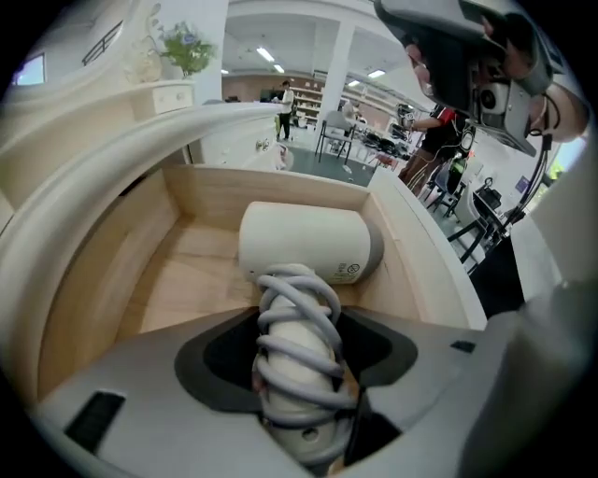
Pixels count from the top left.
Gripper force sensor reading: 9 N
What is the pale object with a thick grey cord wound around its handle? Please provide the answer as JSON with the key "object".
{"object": "hair dryer"}
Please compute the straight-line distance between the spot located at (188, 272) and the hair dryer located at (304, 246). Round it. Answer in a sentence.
Taking depth into account, the spot located at (188, 272) and the hair dryer located at (304, 246) are 13cm apart.
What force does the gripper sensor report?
9 N
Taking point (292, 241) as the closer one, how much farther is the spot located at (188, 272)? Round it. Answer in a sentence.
The additional distance from the camera to the spot located at (188, 272), beyond point (292, 241), is 4cm.
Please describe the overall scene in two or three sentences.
A gripper is positioned over an open wooden drawer that holds a pale hair dryer with its grey cord wrapped around the handle. The drawer belongs to a piece of white furniture, on which a plant with green leaves is visible. Beyond it is a bright room with ceiling lights, chairs and people.
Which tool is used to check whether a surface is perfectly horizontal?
A spirit level.
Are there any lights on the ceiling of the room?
Yes, there are.
